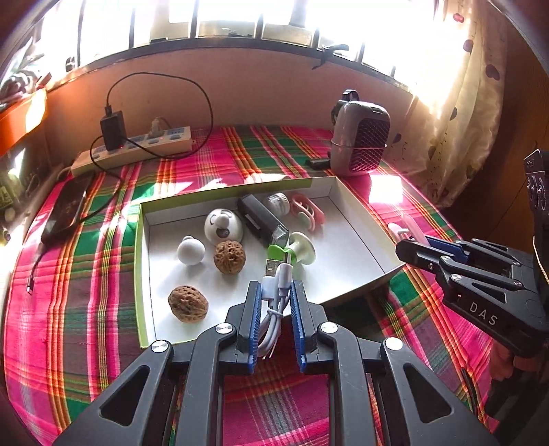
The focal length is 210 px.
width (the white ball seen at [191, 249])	25 mm
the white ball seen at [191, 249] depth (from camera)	174 mm
